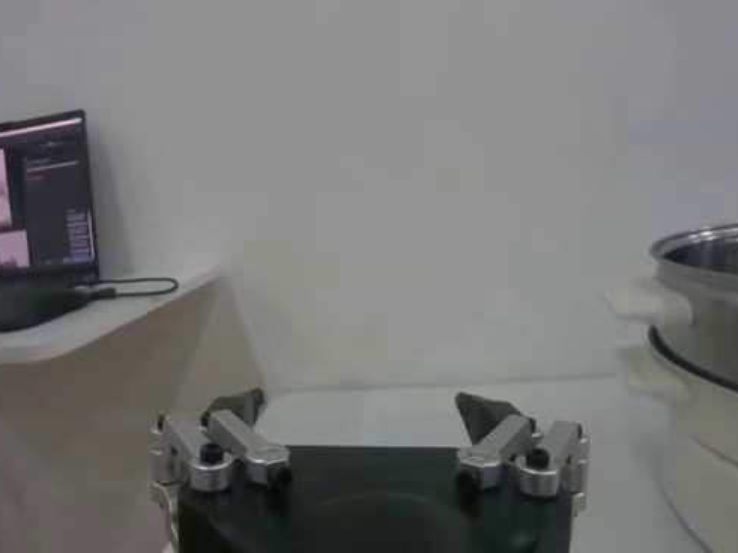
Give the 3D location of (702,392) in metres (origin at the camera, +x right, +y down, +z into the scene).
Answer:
(0.230, 0.081, 0.352)

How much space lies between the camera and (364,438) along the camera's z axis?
1.990ft

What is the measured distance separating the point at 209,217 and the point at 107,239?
0.175 metres

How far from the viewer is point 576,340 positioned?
2.285 feet

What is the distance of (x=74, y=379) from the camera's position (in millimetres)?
794

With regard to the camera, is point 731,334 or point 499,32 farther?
point 499,32

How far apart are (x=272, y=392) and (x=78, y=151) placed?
45.6cm

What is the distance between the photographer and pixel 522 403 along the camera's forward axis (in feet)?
2.161

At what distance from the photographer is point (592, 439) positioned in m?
0.556

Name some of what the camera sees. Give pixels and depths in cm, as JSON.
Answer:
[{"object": "mouse", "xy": [32, 304], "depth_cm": 47.7}, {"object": "laptop", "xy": [3, 203], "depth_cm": 70.9}]

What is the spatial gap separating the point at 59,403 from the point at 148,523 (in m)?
0.257

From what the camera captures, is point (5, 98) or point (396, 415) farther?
point (5, 98)

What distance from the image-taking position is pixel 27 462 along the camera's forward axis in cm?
83.6

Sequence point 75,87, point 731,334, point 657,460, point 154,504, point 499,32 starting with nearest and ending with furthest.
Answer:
1. point 731,334
2. point 657,460
3. point 499,32
4. point 75,87
5. point 154,504

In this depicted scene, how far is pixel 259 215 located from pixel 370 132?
19.7 centimetres

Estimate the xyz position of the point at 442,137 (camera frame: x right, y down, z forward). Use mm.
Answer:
(98, -186, 670)

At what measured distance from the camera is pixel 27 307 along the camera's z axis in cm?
47.2

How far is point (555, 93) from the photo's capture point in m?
0.647
